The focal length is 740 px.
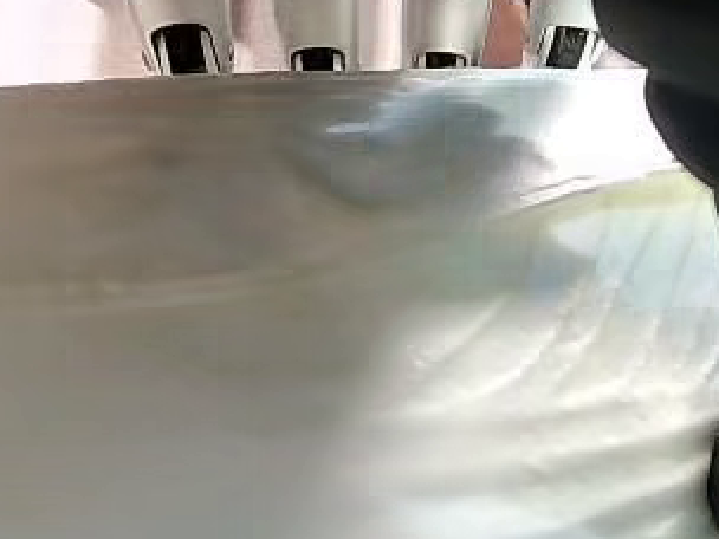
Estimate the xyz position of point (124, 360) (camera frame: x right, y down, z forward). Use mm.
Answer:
(-27, 10, 85)

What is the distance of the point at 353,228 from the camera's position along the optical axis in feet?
0.288

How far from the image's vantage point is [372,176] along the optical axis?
0.286 ft

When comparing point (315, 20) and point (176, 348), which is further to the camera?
point (315, 20)

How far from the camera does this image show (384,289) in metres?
0.089

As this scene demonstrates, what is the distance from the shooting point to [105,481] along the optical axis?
0.082 metres

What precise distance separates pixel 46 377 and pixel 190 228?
0.023 metres

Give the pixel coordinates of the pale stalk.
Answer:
(159,377)

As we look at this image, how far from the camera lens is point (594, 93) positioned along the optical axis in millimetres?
95

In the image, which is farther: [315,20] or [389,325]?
[315,20]

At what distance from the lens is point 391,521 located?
0.086m

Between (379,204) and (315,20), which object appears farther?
(315,20)

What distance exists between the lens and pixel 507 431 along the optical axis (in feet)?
0.295

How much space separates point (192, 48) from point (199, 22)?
2.3cm

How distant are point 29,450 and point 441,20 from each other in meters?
0.105

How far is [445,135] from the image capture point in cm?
8.9

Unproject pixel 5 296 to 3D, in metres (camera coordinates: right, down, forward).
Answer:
(-0.038, 0.003, 0.082)

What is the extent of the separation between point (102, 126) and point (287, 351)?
0.033 metres
